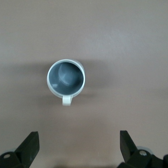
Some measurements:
how far do I still have to push forward to be even with the cup seen at column 66, row 77
(in cm) Just the number.
Answer:
23.4
The gripper should point straight at the cup seen at column 66, row 77. How far must it move in each in-plane direction? (in cm)
Answer:
5.0 to the left, 4.9 up
